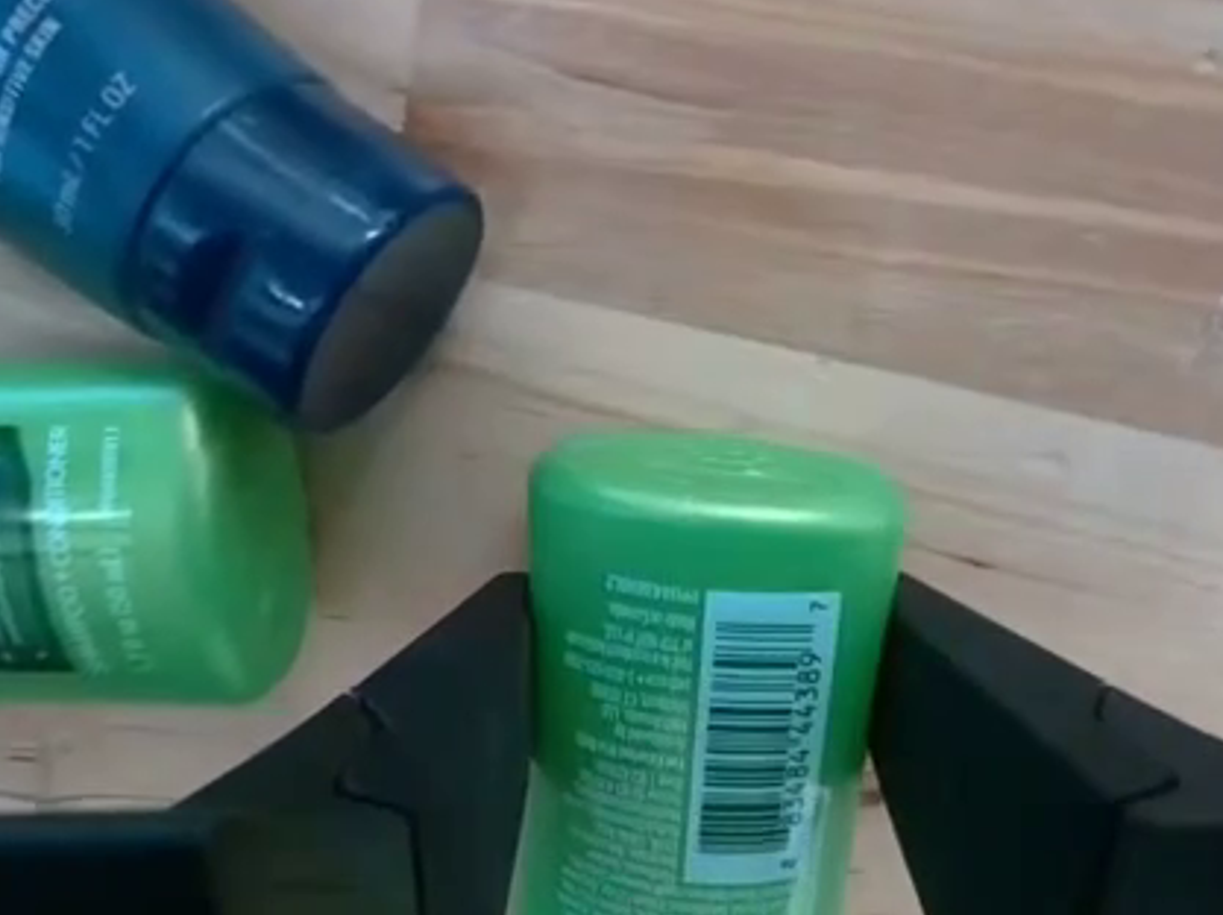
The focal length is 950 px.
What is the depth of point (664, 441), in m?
0.10
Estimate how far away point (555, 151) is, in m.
0.10
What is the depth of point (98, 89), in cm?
8.5
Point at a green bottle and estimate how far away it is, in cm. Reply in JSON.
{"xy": [720, 541], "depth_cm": 8.1}
